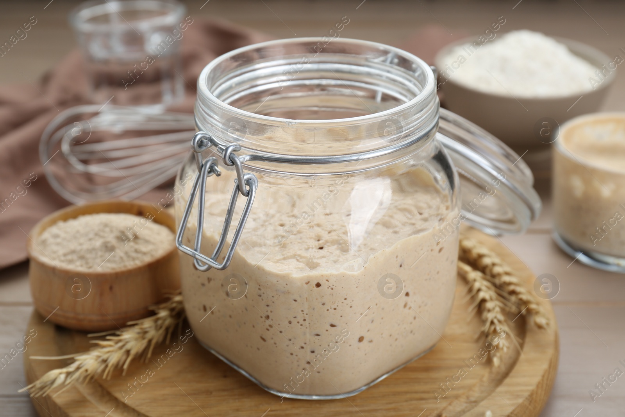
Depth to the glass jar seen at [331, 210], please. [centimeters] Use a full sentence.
The glass jar seen at [331, 210] appears at a camera distance of 40.6 cm.
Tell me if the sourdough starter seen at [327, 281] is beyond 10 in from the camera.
yes
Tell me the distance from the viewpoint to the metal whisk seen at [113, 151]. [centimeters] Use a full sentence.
The distance between the lens and the metal whisk seen at [113, 151] is 65.8 cm.
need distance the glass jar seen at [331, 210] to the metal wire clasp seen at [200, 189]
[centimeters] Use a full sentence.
The distance of the glass jar seen at [331, 210] from the metal wire clasp seen at [200, 189] is about 5.4 cm.
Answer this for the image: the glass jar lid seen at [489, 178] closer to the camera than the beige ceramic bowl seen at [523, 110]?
yes
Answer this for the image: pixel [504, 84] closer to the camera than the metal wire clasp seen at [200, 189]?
no
